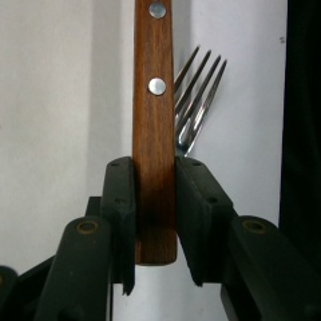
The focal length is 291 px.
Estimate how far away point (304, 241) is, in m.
0.193
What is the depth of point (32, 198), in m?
0.149
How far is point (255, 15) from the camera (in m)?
0.144
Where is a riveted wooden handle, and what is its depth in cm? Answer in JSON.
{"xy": [154, 120], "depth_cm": 8.5}
